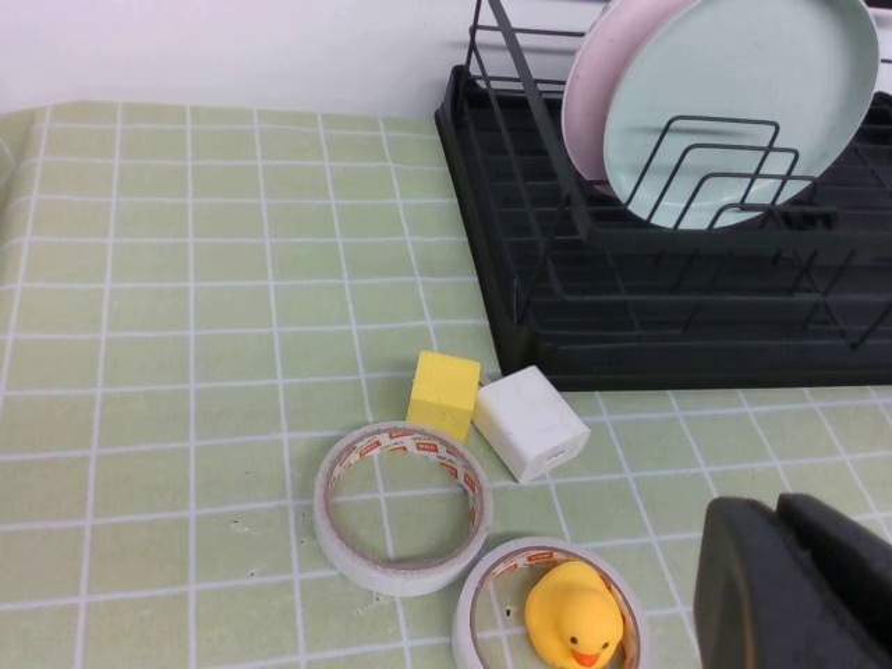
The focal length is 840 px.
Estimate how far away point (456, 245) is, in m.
0.608
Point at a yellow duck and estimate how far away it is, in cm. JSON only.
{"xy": [574, 619], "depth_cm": 39.1}
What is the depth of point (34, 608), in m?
0.391
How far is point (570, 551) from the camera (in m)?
0.436
